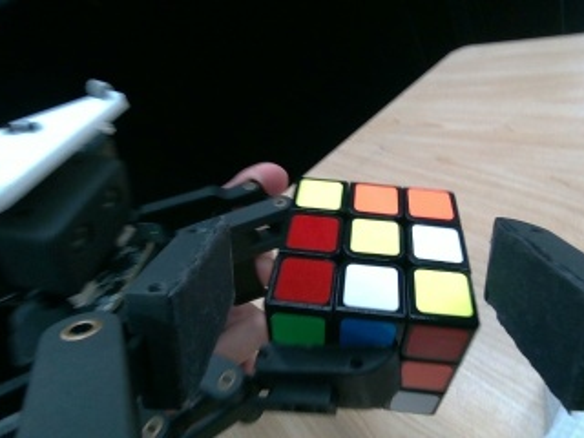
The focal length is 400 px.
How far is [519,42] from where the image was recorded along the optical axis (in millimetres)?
493

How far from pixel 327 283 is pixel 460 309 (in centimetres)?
3.4

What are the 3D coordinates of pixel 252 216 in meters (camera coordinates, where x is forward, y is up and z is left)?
(0.164, 0.001, 0.015)

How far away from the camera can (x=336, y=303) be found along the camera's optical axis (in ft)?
0.325

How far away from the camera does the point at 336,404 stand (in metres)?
0.106

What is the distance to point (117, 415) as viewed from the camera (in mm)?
47

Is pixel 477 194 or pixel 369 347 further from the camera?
pixel 477 194

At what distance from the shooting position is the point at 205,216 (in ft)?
0.585

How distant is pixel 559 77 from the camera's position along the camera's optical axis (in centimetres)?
39.0

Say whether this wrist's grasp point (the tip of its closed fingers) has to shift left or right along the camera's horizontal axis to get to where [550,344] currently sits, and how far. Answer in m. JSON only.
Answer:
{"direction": "right", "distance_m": 0.032}

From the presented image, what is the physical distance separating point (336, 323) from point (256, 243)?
74 mm

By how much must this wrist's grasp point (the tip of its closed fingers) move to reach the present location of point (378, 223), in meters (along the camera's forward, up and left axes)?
(0.004, 0.005, -0.007)

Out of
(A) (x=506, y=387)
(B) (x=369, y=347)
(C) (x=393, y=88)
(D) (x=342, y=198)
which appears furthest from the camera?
(C) (x=393, y=88)

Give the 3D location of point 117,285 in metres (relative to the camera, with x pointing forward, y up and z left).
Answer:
(0.140, -0.023, 0.059)

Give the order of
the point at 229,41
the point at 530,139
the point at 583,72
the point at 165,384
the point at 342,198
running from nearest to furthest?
the point at 165,384 < the point at 342,198 < the point at 530,139 < the point at 583,72 < the point at 229,41

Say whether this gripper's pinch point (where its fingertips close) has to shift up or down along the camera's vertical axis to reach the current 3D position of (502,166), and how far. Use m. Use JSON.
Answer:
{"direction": "up", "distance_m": 0.052}

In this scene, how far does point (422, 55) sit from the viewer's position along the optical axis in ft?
4.454

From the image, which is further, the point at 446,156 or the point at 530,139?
the point at 446,156

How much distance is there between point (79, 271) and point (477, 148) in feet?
1.168

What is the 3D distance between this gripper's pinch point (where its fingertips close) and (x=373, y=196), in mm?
20

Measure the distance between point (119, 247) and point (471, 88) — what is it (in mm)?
456

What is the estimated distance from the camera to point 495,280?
93mm

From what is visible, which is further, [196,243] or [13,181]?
[13,181]

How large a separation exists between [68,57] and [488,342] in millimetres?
953

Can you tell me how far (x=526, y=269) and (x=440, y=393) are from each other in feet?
0.172

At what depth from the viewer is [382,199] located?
12.2 cm

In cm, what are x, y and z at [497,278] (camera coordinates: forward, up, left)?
(9.2, -1.4, -5.0)
